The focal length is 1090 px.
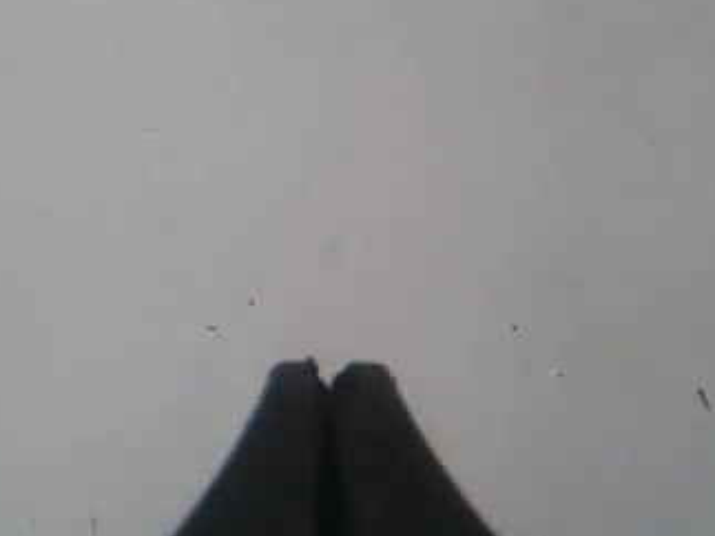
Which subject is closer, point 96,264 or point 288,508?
point 288,508

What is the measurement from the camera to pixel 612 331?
0.334 metres

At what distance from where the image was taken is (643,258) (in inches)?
14.11

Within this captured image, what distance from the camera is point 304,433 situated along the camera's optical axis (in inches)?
3.94

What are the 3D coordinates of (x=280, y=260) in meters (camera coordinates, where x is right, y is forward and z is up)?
(-0.025, 0.347, 0.002)

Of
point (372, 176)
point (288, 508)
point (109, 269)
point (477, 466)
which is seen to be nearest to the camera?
point (288, 508)

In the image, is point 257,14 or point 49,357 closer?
point 49,357

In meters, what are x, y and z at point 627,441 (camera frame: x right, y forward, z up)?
(0.073, 0.305, -0.046)

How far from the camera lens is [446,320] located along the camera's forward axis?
1.092ft

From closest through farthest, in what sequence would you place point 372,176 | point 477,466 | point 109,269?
1. point 477,466
2. point 109,269
3. point 372,176

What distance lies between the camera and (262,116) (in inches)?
15.81

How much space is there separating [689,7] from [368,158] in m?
0.184

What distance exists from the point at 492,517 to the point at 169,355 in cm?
10.0

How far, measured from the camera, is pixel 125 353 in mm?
316

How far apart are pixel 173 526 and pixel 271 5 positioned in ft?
0.833

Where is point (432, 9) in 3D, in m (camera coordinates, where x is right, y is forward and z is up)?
(0.033, 0.464, 0.111)

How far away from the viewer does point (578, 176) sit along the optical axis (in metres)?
0.387

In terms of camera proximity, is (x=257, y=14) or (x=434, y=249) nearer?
(x=434, y=249)

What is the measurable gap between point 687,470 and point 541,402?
4.1 cm

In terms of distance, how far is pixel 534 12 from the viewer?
1.531 feet

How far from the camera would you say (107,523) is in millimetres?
277

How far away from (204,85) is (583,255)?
0.518 feet

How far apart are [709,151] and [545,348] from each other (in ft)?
0.405
